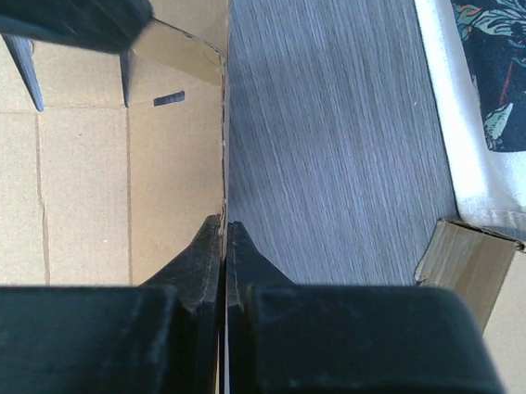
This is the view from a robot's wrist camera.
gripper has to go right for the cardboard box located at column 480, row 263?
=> yep
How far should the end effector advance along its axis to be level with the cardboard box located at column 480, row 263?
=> 2.2 cm
